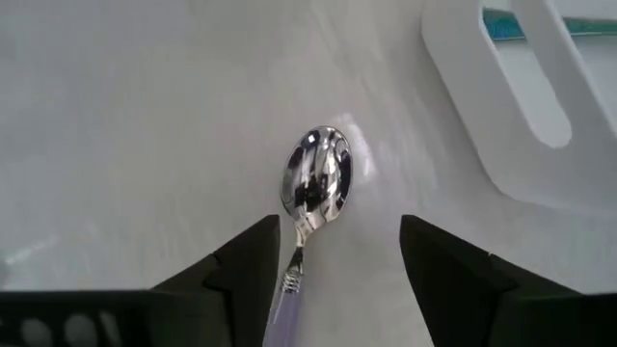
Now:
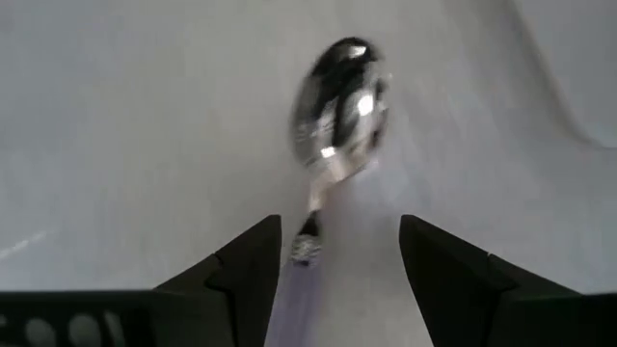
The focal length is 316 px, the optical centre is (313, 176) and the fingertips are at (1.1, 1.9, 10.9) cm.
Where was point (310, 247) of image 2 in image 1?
[296, 278]
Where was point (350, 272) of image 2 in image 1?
[329, 296]
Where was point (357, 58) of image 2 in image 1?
[330, 141]
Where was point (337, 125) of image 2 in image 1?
[315, 190]
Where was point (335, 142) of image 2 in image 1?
[313, 205]
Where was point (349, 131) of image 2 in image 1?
[323, 198]
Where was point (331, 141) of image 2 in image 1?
[310, 204]
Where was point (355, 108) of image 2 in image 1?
[327, 178]
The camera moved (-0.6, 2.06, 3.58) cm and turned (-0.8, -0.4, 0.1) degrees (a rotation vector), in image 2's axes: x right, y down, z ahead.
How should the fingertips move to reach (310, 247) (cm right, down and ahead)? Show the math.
Same point in image 1: (296, 278)
Lens distortion: small
Corrected for the turn = (296, 278) rotated by (0.8, 0.4, -0.1) degrees = (298, 273)
Disparity in y = 273 - 247 = 26 px
Pixels from centre = 273 - 176 = 97 px
Depth = (focal length · move down - pixels from centre · move ahead) / disparity = (316 · 2.06 - 97 · 3.58) / 26 = (650.96 - 347.26) / 26 = 303.7 / 26 = 11.7 cm
Right of the camera = (x - centre x) · depth / focal length = (310 - 313) · 11.7 / 316 = -0.1 cm
Down from the camera = (y - centre y) · depth / focal length = (247 - 176) · 11.7 / 316 = 2.6 cm
Offset = (right, down, depth) - fingertips = (-0.1, 2.6, 11.7) - (1.1, 1.9, 10.9) = (-1.2, 0.7, 0.8) cm
Between the fingers? maybe
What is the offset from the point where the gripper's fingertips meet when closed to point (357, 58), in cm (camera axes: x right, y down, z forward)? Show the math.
Same point in image 1: (330, 141)
Lens distortion: small
Corrected for the turn = (330, 141) rotated by (0.8, 0.4, -0.1) degrees = (332, 136)
Disparity in y = 136 - 58 = 78 px
Pixels from centre = 136 - 176 = -40 px
Depth = (focal length · move down - pixels from centre · move ahead) / disparity = (316 · 2.06 - (-40) · 3.58) / 78 = (650.96 - (-143.2)) / 78 = 794.16 / 78 = 10.2 cm
Right of the camera = (x - centre x) · depth / focal length = (357 - 313) · 10.2 / 316 = 1.4 cm
Down from the camera = (y - centre y) · depth / focal length = (58 - 176) · 10.2 / 316 = -3.8 cm
Offset = (right, down, depth) - fingertips = (1.4, -3.8, 10.2) - (1.1, 1.9, 10.9) = (0.3, -5.7, -0.7) cm
Between the fingers? no
